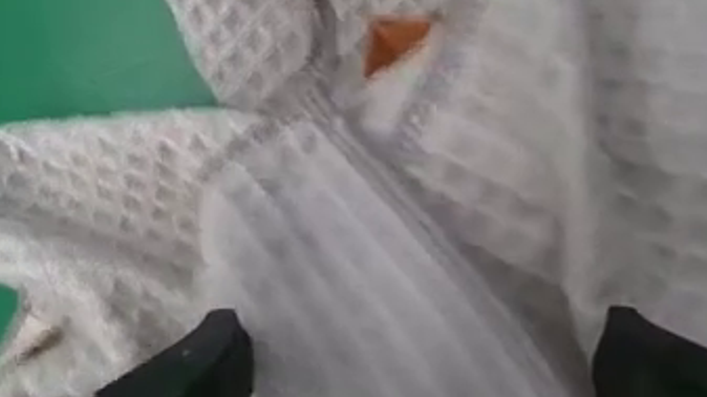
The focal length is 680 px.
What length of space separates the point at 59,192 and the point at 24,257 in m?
0.018

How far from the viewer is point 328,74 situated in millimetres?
166

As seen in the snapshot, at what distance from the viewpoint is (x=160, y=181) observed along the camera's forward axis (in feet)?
0.537

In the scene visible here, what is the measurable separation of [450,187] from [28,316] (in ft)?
0.395

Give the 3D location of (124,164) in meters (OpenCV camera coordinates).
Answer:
(-0.056, -0.008, 0.166)

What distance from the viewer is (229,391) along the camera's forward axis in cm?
8.8

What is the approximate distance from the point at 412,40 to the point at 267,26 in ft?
0.120

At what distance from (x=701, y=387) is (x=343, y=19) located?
11.9 centimetres

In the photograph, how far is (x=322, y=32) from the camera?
0.167m

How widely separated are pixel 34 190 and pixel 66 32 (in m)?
0.042

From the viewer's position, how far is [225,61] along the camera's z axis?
169 mm

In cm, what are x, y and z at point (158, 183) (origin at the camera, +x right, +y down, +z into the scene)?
(-4.7, -0.3, 16.4)

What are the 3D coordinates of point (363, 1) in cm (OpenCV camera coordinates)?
(0.3, -4.7, 16.5)

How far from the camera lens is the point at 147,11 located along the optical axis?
0.177 metres

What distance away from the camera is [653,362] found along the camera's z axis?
0.085 metres

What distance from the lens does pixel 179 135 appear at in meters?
0.164

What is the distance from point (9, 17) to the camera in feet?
0.582
